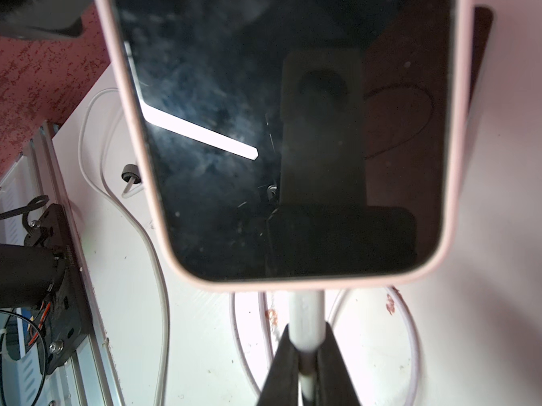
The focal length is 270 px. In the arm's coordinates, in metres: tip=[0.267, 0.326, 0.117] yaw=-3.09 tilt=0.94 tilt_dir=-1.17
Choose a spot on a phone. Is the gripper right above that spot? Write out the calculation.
Phone: pixel (264, 123)
Going straight down, the gripper lands at: (369, 324)
Error right in the picture ≈ 0.014 m, ignoring height (the point only appears left of the landing spot because of the viewpoint)
Error up in the picture ≈ 0.046 m
Picture right, in the arm's axes = (cos(yaw), sin(yaw)) = (cos(-3.09), sin(-3.09)) = (-0.999, -0.052)
Picture up, in the arm's axes = (-sin(yaw), cos(yaw)) = (0.052, -0.999)
Move = error right × picture right + error up × picture up = 0.014 × (-0.999, -0.052) + 0.046 × (0.052, -0.999) = (-0.012, -0.047) m
Goal = tip + move = (0.267, 0.326) + (-0.012, -0.047) = (0.255, 0.279) m
Distance to move = √((-0.012)² + (-0.047)²) = 0.049 m
Lined up (within 0.02 m)? 0.049 ≥ 0.02, so no
